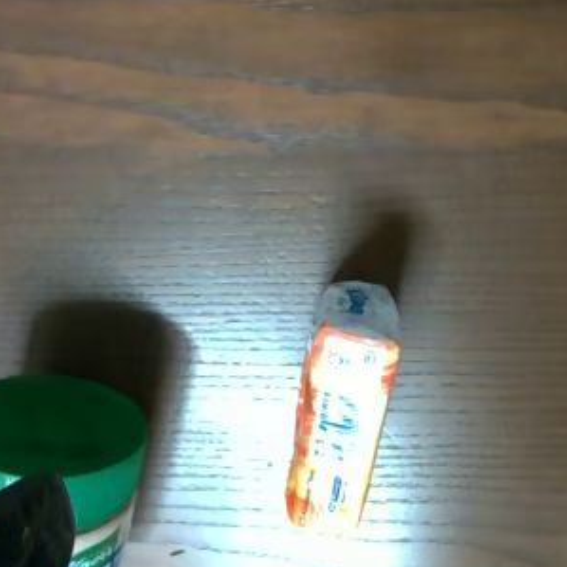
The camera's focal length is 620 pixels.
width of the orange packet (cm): 2.7
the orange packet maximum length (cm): 8.4
